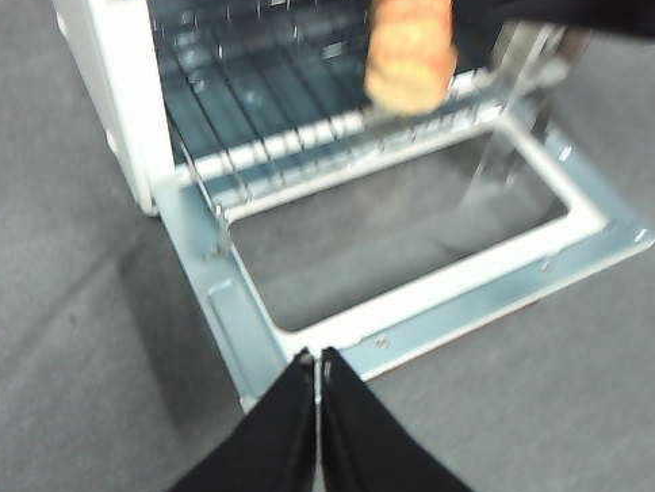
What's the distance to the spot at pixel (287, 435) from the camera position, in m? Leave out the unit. 0.086
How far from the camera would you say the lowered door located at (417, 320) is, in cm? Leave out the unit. 36.1
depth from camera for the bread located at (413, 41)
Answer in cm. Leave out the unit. 37.7
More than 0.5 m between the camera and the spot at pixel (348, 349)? no
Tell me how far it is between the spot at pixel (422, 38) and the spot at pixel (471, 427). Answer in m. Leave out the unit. 0.238
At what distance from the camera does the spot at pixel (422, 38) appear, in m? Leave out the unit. 0.377
